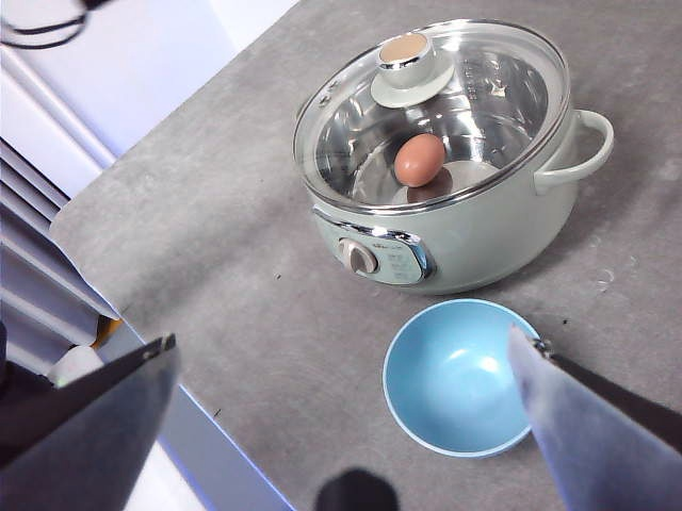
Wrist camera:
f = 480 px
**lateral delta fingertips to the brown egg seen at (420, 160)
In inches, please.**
right 3 inches

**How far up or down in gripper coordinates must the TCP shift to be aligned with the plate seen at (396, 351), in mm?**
down 140 millimetres

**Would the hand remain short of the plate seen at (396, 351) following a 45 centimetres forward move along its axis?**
no

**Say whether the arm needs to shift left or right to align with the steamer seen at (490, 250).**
right

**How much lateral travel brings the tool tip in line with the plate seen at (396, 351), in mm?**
right 38 millimetres

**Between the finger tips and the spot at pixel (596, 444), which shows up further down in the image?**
the spot at pixel (596, 444)

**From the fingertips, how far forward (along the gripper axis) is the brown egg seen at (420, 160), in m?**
0.34 metres

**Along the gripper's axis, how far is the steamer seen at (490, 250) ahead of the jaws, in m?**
0.24 metres

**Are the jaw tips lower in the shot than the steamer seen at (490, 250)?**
yes

